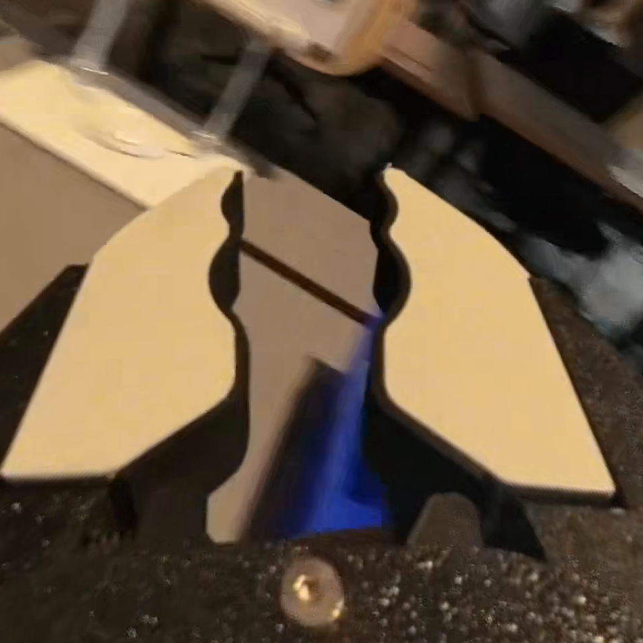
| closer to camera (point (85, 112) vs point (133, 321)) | point (133, 321) |
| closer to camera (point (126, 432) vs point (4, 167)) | point (126, 432) |
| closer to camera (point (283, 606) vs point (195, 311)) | point (283, 606) |
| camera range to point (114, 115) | 0.50 m |
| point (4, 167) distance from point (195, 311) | 0.41 m |
